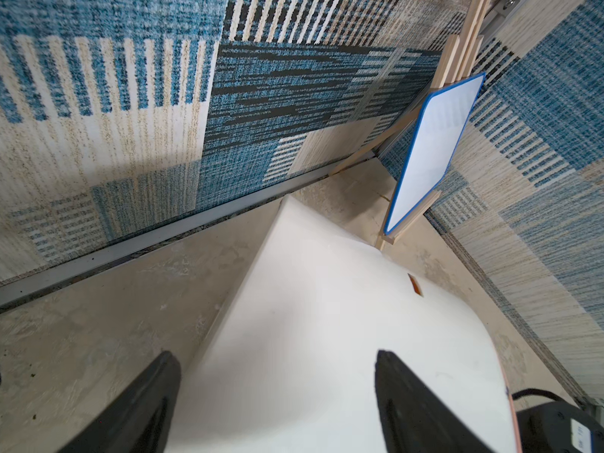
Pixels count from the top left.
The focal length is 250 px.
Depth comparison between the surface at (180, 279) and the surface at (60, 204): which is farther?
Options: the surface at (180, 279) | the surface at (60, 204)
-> the surface at (180, 279)
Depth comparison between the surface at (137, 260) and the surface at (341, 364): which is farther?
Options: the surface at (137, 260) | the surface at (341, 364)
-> the surface at (137, 260)
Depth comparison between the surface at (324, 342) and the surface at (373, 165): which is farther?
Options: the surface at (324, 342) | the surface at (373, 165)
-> the surface at (373, 165)
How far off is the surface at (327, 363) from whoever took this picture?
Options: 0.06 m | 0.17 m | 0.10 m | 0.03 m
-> 0.17 m
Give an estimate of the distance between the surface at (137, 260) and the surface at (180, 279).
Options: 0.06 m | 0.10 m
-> 0.06 m
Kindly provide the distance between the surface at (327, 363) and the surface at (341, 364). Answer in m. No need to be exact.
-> 0.01 m
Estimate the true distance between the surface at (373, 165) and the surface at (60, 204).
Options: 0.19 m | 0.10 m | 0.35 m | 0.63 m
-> 0.63 m
